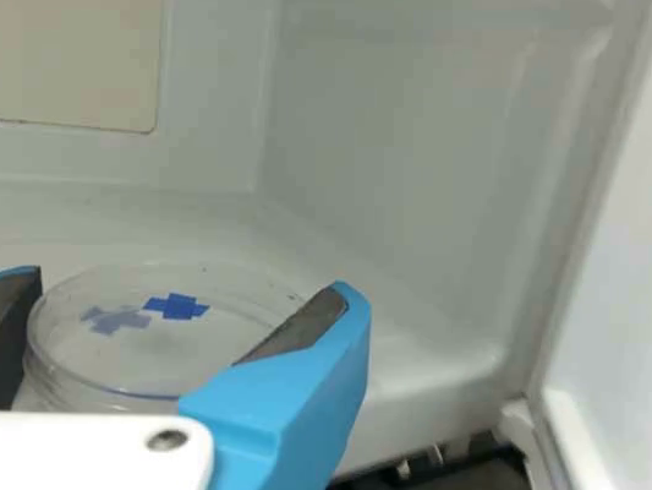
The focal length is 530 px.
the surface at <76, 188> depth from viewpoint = 38.7cm
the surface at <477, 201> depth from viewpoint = 24.3cm
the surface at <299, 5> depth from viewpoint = 38.2cm
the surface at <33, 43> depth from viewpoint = 35.8cm
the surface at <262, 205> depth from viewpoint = 41.1cm
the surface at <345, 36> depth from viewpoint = 33.7cm
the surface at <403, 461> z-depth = 22.0cm
